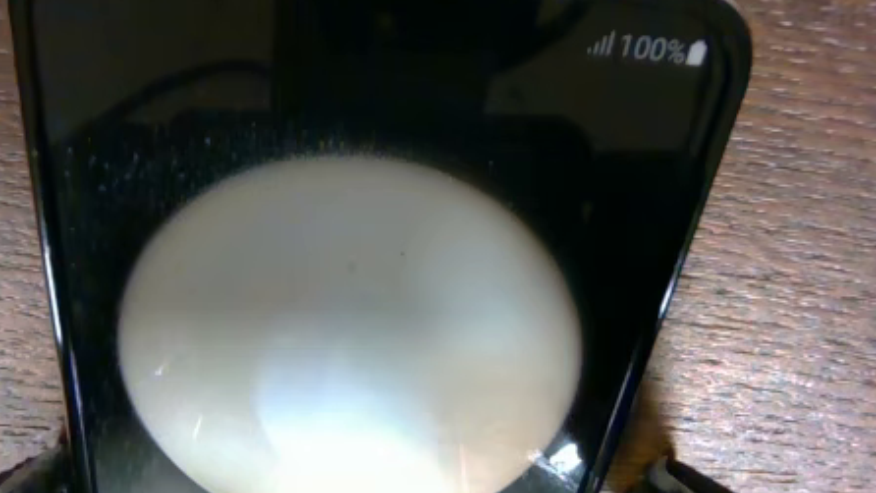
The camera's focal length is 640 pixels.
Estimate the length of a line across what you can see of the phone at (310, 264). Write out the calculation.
Real size ≈ 7.7 cm
Opposite edges: (46, 264), (680, 264)
Size in pixels = 680 - 46 = 634 px
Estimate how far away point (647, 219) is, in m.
0.07
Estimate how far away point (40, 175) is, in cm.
7.2
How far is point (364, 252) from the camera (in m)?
0.07
